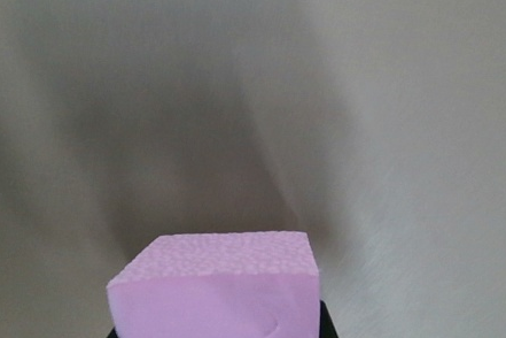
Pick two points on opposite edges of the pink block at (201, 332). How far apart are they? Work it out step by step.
Real span ≈ 5.7 cm
Endpoints: (117, 332), (318, 332)
Apparent span = 318 - 117 = 201 px
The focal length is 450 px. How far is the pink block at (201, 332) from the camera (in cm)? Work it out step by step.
Depth = focal length × real span / apparent span = 450 × 5.7 / 201 = 12.8 cm
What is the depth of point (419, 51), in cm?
19.3
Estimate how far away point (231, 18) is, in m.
0.195
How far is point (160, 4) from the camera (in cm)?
19.6
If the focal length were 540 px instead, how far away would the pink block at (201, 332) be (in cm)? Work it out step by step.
Depth = focal length × real span / apparent span = 540 × 5.7 / 201 = 15.3 cm
